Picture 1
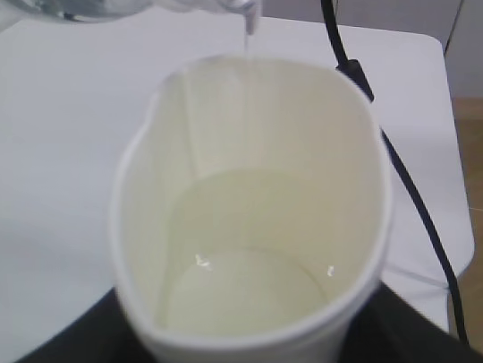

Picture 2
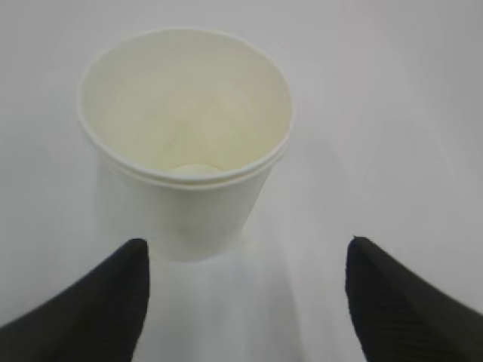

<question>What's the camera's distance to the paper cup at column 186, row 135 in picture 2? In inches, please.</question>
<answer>About 7.2 inches</answer>
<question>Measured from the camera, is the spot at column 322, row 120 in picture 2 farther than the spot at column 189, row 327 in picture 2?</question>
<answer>Yep</answer>
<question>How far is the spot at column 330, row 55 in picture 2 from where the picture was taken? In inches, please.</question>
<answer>About 11.2 inches</answer>
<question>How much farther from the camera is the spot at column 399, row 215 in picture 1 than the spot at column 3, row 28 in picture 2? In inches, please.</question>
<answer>3.1 inches</answer>
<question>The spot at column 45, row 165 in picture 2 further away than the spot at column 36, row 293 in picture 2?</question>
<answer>Yep</answer>
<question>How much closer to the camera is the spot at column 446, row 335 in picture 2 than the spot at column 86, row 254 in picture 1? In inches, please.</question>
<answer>10.0 inches</answer>
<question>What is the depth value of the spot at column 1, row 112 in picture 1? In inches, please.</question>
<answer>About 18.3 inches</answer>
